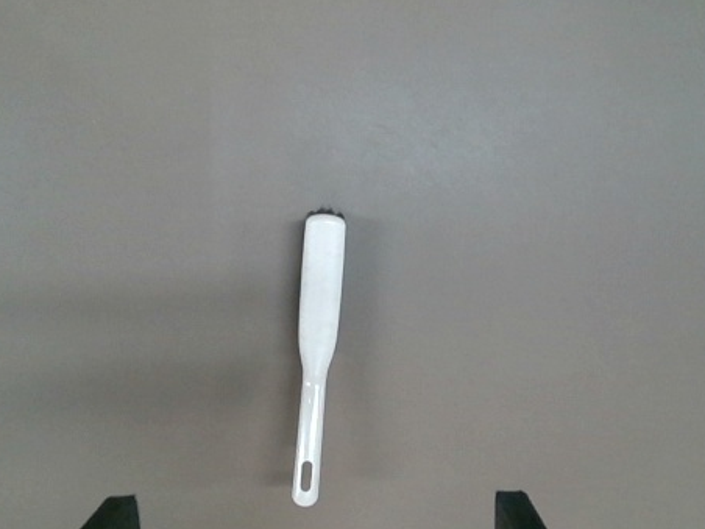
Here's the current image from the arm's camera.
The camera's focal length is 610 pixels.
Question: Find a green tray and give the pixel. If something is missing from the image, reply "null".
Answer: null

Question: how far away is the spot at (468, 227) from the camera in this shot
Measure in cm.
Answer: The spot at (468, 227) lies at roughly 62.5 centimeters from the camera.

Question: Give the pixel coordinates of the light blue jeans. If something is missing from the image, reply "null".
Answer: null

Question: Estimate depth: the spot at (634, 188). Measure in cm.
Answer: The depth of the spot at (634, 188) is 62.9 centimeters.

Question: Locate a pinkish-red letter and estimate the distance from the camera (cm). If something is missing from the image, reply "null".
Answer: null

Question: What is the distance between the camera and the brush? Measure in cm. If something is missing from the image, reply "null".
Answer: The brush sits 57.9 centimeters from the camera.

